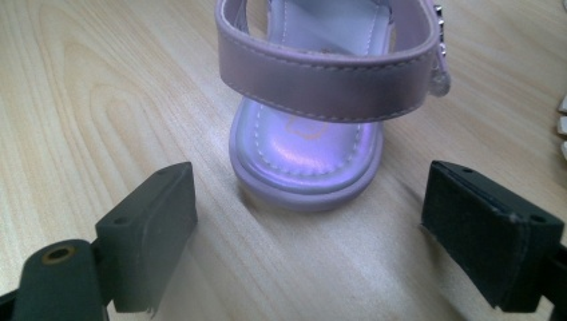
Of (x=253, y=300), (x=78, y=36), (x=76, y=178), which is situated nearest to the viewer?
(x=253, y=300)

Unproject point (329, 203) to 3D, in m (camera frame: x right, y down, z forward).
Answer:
(0.016, 0.014, 0.095)

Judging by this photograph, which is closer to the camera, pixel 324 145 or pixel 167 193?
pixel 167 193

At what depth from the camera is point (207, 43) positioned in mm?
149

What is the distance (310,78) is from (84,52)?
0.460ft

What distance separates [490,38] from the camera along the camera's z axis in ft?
0.482

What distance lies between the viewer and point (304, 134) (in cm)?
10.3

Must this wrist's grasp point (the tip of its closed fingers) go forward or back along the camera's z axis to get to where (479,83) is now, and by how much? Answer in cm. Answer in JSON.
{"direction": "forward", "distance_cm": 2.0}

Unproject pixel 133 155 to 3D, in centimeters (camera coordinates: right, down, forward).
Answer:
(-6.0, -0.2, 11.6)

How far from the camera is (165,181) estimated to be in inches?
3.00

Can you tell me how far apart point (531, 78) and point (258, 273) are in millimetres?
149

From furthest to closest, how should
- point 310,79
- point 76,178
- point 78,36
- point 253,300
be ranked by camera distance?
1. point 78,36
2. point 76,178
3. point 253,300
4. point 310,79

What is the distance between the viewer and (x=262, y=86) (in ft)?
0.228

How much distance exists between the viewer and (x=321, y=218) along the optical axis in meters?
0.103

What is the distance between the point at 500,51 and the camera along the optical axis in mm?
142

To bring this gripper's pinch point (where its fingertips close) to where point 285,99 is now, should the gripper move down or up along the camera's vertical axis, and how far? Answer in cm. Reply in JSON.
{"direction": "up", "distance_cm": 2.3}

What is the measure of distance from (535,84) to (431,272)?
105mm

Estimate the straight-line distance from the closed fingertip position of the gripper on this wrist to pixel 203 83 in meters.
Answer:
0.068

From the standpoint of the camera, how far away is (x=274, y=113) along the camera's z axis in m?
0.108

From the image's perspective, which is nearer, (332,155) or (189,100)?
(332,155)

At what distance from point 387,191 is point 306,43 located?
72mm

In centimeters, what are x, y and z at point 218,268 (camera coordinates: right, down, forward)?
(-2.1, 3.5, 9.5)

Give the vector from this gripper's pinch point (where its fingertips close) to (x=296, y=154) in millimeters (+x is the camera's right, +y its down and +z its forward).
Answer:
(-4, -11, -13)

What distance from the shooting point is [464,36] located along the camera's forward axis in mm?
148

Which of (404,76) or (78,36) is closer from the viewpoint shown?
(404,76)

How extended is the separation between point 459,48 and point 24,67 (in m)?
0.215

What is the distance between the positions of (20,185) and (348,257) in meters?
0.125
